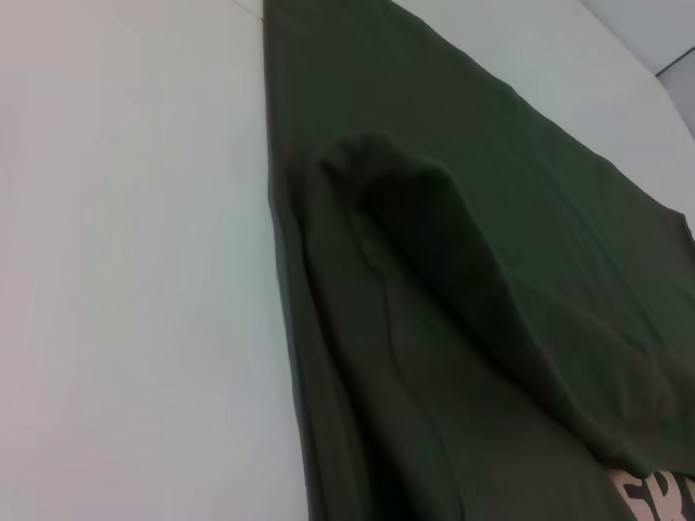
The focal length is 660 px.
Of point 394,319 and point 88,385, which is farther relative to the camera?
point 394,319

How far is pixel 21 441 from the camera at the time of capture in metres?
0.147

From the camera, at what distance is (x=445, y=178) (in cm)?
27.4

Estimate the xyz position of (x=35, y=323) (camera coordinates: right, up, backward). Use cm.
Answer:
(-7.4, -1.4, -16.3)

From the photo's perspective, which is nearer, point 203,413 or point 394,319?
point 203,413

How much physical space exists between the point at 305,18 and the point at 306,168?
0.387 ft

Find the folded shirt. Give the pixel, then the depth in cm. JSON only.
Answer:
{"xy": [489, 272], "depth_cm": 28.4}

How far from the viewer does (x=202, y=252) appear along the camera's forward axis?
8.41 inches

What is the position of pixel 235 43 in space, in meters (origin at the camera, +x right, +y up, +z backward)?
(-0.046, 0.098, -0.294)

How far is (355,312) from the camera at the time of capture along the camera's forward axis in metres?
0.246

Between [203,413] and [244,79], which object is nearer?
[203,413]

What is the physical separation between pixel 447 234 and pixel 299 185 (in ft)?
0.220

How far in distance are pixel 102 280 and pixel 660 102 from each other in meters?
1.050

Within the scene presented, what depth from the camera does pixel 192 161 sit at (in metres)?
0.234

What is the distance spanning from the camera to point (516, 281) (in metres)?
0.355

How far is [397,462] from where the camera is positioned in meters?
0.213

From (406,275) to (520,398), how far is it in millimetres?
76

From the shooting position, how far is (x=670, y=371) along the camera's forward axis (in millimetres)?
430
